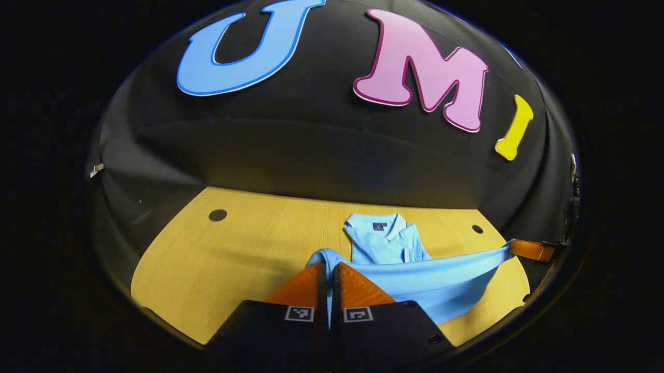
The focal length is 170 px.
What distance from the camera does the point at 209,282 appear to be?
0.636 feet

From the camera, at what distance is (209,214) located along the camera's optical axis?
1.169 ft

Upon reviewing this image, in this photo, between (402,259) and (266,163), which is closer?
(402,259)

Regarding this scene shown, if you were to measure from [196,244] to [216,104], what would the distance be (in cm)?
34.2

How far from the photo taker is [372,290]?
87mm

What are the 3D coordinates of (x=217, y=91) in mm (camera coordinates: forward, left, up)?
(206, 217, 214)

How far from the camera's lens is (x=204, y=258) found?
0.781 feet

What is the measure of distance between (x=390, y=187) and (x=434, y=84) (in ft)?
1.027

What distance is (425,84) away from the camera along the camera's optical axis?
0.717 ft

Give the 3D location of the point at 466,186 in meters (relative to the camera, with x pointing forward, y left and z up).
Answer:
(0.395, -0.424, 0.014)

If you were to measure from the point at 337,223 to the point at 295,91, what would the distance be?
341 mm

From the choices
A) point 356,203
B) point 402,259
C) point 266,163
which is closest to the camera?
point 402,259

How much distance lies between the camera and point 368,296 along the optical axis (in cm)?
8.1

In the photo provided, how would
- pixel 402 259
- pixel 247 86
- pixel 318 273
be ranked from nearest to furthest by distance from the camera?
pixel 318 273
pixel 247 86
pixel 402 259

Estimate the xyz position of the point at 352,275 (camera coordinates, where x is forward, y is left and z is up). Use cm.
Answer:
(11.1, -1.6, -7.4)

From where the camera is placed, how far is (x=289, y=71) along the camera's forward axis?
0.208 meters

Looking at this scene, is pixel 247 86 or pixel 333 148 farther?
pixel 333 148

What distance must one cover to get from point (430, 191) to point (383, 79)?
1.218 ft

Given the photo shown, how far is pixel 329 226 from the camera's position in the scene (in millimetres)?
391

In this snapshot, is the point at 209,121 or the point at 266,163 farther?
the point at 266,163

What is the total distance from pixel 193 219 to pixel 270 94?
1.289 feet

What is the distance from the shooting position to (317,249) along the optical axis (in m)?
0.320

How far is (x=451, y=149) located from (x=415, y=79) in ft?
0.724
